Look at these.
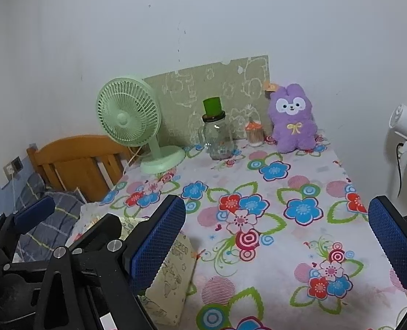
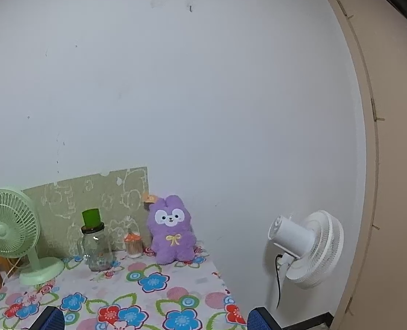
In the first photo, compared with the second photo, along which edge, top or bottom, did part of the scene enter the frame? Bottom.
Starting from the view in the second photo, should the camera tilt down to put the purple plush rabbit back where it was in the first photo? Yes.
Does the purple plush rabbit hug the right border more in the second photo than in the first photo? No.
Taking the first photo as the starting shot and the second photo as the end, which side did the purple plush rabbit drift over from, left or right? Right.
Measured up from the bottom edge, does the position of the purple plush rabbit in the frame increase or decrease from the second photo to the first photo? Increase.
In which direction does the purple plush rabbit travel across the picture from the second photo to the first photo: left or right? Right.
